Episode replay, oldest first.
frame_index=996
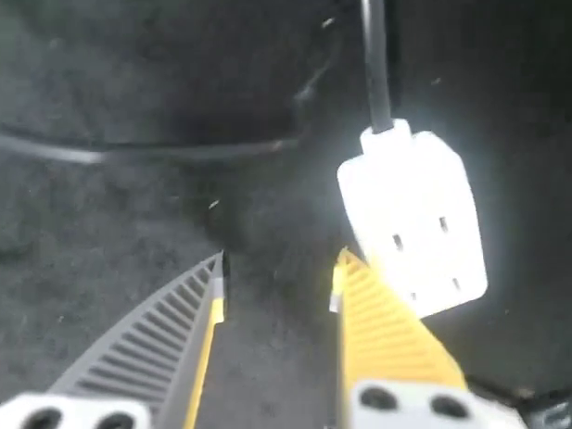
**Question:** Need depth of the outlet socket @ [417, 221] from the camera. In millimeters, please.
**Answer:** about 113 mm

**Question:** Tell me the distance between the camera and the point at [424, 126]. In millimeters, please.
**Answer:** about 111 mm

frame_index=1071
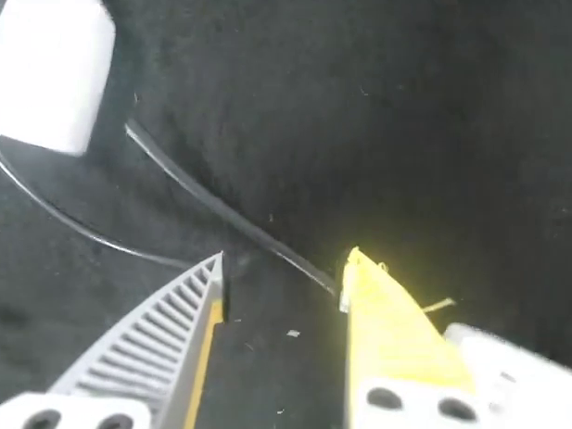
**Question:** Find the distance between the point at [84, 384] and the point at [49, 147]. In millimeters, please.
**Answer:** about 92 mm

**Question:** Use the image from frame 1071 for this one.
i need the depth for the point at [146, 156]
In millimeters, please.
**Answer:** about 154 mm

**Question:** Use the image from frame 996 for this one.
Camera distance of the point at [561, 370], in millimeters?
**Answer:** about 166 mm

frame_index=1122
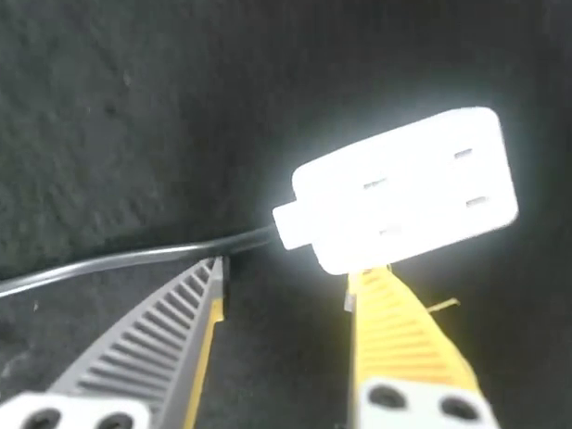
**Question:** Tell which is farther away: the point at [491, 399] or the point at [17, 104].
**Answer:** the point at [491, 399]

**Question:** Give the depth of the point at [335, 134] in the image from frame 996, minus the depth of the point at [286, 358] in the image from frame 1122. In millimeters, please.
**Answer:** -22 mm

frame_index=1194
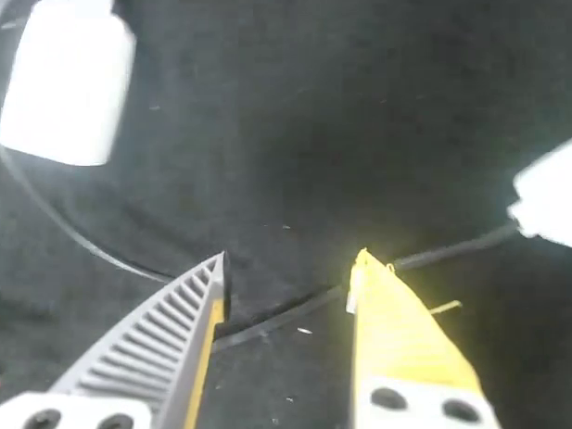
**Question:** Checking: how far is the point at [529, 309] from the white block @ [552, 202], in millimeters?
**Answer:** about 44 mm

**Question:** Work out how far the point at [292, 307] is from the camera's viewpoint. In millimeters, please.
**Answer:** about 163 mm

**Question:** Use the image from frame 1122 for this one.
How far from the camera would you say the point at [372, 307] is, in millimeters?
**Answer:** about 103 mm

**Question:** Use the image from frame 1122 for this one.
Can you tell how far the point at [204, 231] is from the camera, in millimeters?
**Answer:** about 121 mm

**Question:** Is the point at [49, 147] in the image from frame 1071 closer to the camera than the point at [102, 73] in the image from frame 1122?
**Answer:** nope

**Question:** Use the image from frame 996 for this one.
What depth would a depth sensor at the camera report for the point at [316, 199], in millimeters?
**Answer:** about 119 mm

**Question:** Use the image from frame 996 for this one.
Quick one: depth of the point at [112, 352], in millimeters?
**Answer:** about 86 mm

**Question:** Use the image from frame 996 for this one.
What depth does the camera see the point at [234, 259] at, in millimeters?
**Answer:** about 127 mm

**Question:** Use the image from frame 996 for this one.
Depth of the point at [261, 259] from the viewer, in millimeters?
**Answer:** about 128 mm

